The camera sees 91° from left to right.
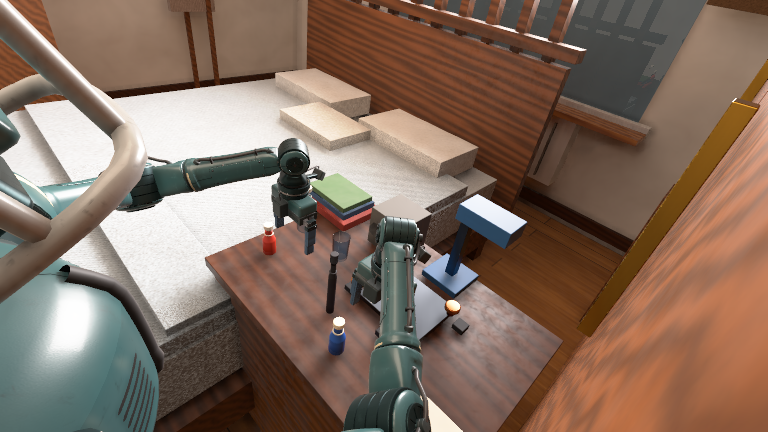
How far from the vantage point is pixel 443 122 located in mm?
2369

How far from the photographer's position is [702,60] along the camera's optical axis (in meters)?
2.09

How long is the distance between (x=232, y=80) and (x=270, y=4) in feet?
2.96

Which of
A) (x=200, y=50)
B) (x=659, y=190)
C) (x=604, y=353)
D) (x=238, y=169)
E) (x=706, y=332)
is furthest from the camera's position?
(x=200, y=50)

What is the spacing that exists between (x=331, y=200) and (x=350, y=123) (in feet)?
3.30

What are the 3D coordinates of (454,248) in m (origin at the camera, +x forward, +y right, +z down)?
(1.134, 0.210, 0.097)

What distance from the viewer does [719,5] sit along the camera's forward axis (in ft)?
6.07

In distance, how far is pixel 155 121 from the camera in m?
2.04

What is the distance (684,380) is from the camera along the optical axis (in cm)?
7.9

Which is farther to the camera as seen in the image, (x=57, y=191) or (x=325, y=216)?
(x=325, y=216)

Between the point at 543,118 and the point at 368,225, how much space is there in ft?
3.80

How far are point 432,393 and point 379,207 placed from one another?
57.1 centimetres

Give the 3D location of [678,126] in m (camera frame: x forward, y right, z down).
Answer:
(2.257, 1.748, -0.531)

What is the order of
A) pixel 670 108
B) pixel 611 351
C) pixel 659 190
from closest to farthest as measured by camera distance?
pixel 611 351
pixel 670 108
pixel 659 190

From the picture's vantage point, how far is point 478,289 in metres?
1.19

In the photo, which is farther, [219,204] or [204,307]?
[219,204]

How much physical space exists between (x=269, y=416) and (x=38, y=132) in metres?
1.71

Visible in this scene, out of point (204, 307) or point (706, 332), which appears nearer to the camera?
point (706, 332)

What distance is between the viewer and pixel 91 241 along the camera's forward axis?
1.28 m

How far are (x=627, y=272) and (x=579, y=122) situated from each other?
7.199 feet

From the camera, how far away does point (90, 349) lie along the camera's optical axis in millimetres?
279

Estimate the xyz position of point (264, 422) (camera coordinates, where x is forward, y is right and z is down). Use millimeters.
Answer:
(1387, -436, 753)

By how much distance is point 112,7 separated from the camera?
315.9 centimetres
